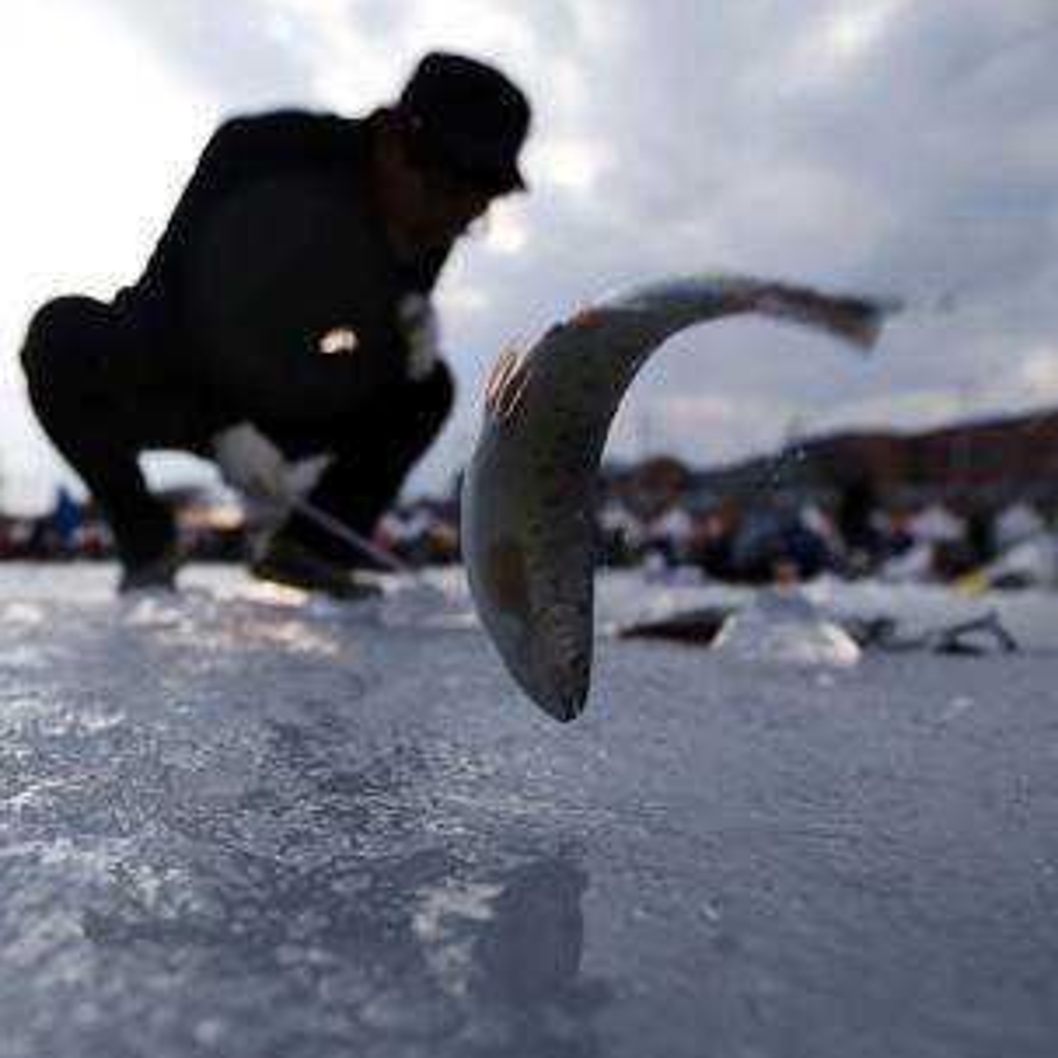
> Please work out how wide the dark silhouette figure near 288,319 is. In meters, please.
0.554 meters
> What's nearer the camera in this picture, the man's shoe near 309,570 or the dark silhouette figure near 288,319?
the dark silhouette figure
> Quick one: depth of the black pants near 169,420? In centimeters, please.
211.9 centimeters
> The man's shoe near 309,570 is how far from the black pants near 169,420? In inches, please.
16.9 inches
